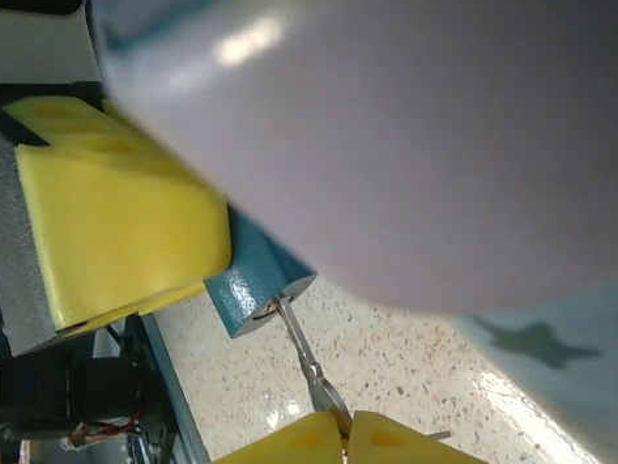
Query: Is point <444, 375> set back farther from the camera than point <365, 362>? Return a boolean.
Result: False
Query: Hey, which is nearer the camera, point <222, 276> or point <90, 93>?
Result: Point <222, 276>
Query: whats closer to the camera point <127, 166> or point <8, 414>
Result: Point <127, 166>
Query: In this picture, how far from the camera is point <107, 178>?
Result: Roughly 9.0 centimetres
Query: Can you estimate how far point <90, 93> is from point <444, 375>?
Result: Roughly 15.1 centimetres
